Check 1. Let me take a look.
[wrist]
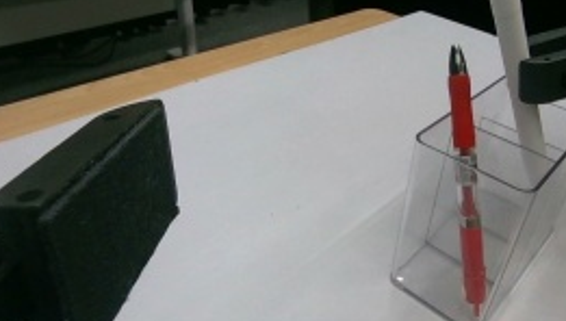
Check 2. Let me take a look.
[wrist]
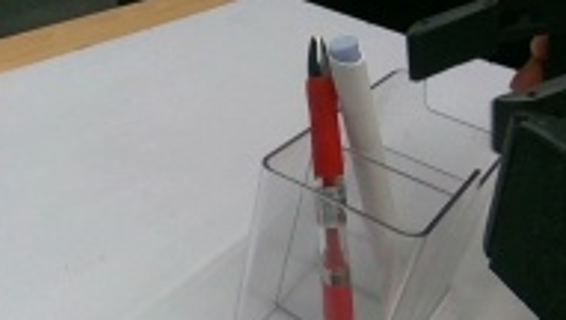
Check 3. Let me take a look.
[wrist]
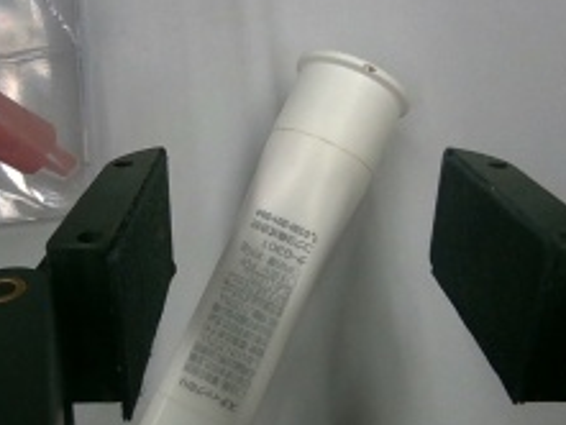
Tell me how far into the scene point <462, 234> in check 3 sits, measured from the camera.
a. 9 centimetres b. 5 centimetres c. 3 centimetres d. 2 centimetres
a
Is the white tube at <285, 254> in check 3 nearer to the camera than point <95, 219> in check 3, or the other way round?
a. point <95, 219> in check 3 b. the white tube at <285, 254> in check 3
a
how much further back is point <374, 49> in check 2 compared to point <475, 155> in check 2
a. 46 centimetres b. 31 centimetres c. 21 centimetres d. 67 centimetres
b
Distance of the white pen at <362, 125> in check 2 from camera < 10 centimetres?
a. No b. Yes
a
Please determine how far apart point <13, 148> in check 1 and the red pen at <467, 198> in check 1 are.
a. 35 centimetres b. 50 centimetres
a
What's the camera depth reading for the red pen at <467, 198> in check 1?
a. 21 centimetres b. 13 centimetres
a
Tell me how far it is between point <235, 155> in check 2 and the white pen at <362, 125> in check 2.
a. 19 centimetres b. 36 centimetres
a
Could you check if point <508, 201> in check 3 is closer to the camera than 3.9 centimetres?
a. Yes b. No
b
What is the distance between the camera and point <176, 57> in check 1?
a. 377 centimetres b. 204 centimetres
b
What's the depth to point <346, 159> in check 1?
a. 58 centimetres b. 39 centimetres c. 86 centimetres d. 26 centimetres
b
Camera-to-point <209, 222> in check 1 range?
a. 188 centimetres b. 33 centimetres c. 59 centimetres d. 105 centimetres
b
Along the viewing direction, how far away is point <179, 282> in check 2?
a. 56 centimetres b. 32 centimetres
b
